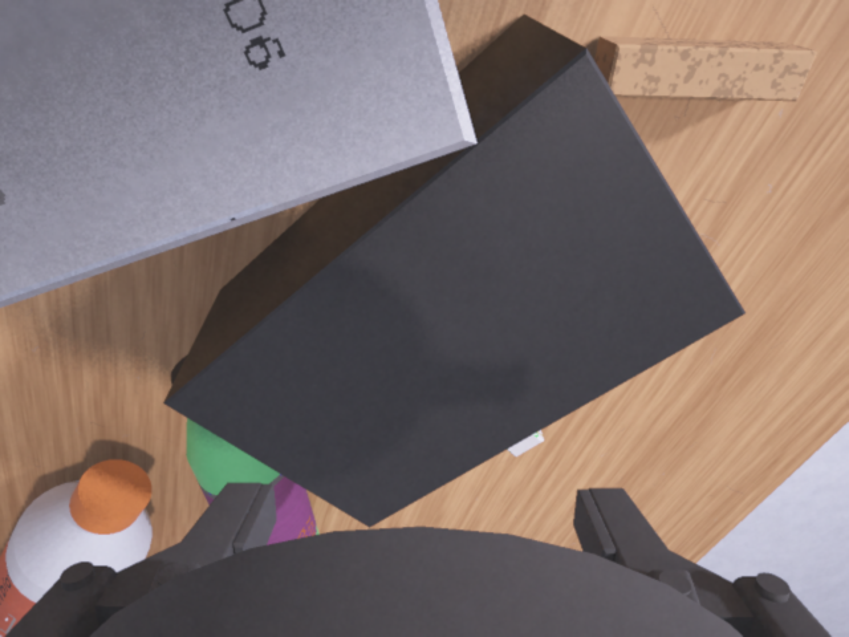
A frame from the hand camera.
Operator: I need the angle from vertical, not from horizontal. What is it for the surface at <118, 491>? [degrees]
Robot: 0°.
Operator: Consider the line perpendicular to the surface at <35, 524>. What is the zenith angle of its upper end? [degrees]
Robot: 73°.
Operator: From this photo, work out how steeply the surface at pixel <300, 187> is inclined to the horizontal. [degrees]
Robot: 1°.
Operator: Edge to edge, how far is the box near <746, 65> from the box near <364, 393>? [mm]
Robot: 5 mm.
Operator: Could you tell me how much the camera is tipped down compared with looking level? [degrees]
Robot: 55°.
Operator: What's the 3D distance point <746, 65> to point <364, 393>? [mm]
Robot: 151 mm.
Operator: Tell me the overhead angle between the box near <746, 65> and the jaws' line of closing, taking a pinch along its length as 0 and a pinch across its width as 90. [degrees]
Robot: 2°.
